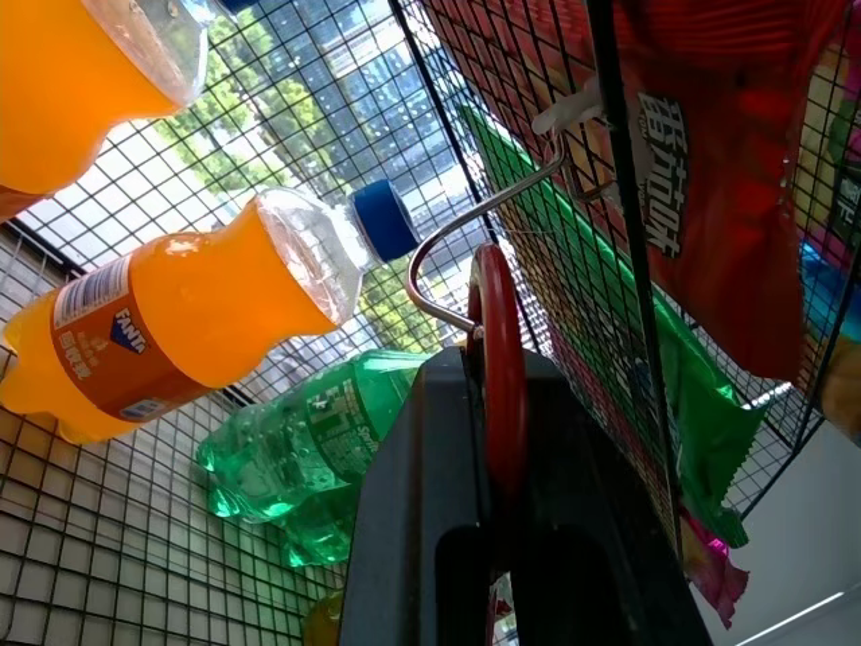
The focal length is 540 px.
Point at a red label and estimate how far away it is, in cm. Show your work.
Position in the image: (109, 353)
Edge pixels: (78, 280), (159, 415)
Size in the image = √((159 - 78)² + (415 - 280)²) = 157 px
Real size ≈ 5.7 cm
Depth = focal length × real size / size in the image = 540 × 5.7 / 157 = 19.6 cm
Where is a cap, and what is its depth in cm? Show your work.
Position in the image: (384, 216)
Edge pixels: (367, 185), (402, 255)
Size in the image = √((402 - 367)² + (255 - 185)²) = 78 px
Real size ≈ 2.8 cm
Depth = focal length × real size / size in the image = 540 × 2.8 / 78 = 19.4 cm
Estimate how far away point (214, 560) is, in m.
0.262
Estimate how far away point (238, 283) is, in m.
0.177
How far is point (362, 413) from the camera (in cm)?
25.5
